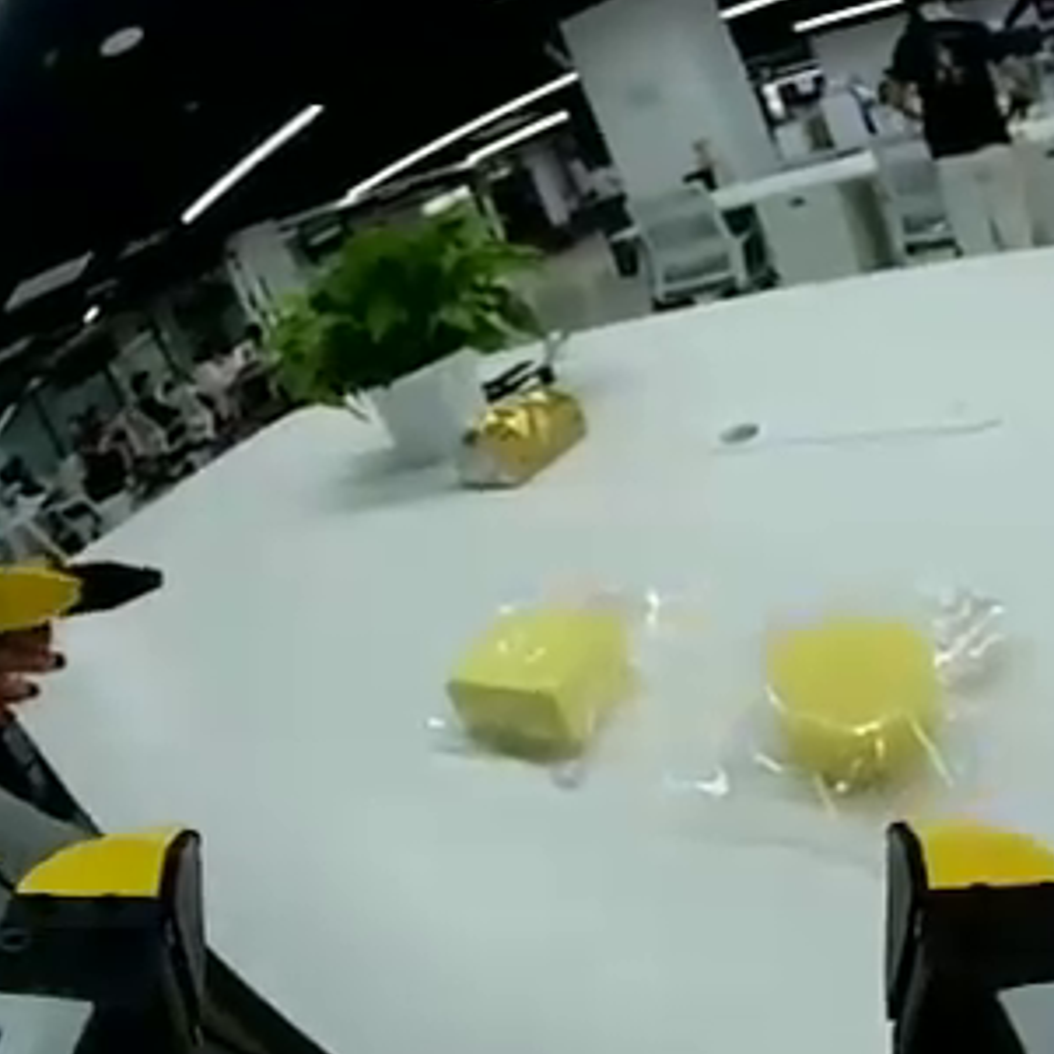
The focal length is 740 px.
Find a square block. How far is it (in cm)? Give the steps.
Pixel: (544, 677)
Opposite edges: (449, 682), (632, 682)
Size in the image = 632 - 449 = 183 px
Actual size ≈ 10.5 cm
Distance from the camera = focal length * actual size / size in the image = 740 * 10.5 / 183 = 42.5 cm
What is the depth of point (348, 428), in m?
1.553
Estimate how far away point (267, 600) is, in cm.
79.7
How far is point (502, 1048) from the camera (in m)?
0.237
